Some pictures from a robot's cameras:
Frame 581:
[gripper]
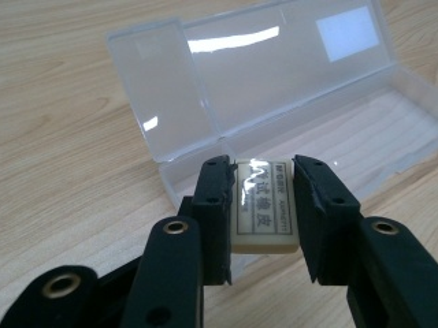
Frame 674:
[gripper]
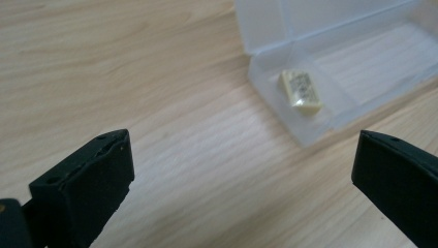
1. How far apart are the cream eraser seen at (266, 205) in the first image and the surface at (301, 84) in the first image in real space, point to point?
0.135 m
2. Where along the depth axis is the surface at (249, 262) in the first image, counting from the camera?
0.156 m
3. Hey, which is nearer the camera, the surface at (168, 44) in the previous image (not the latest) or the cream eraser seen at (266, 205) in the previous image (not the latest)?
the cream eraser seen at (266, 205) in the previous image (not the latest)
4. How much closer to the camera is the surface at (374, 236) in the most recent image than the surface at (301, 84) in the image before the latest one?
0.084 m
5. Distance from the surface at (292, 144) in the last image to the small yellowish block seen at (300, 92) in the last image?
0.046 m
